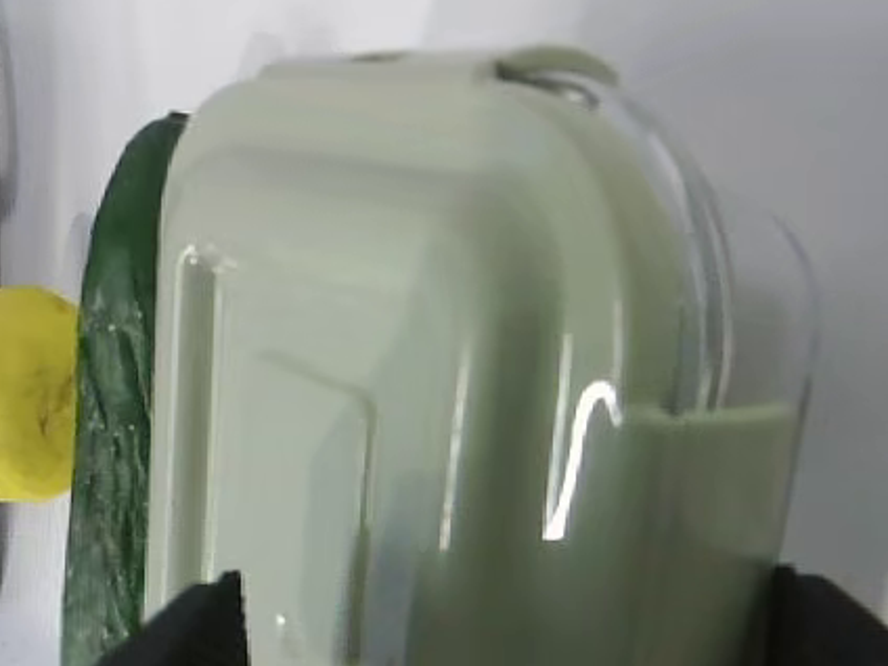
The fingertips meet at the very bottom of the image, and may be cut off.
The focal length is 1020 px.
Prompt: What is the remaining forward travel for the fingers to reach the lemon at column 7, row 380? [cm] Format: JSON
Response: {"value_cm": 18.3}

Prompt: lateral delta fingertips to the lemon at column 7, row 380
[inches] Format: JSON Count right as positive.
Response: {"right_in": -5.4}

